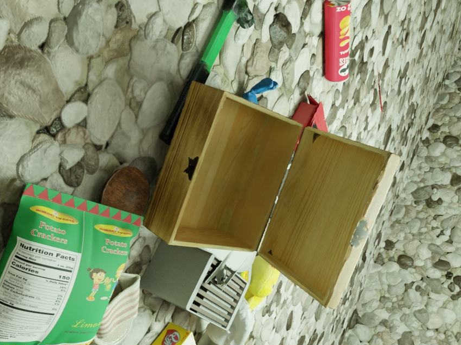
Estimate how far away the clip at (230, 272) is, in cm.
97.7
